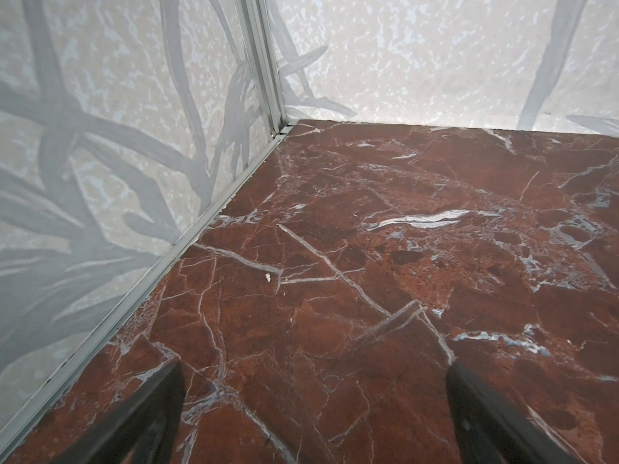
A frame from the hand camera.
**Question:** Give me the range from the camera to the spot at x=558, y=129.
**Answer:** around 13.4 inches

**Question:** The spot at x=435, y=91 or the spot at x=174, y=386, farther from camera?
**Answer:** the spot at x=435, y=91

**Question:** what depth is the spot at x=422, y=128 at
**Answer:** around 14.5 inches

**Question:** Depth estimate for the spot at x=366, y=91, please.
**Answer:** around 16.2 inches

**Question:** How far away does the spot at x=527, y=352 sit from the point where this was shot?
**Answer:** around 6.3 inches

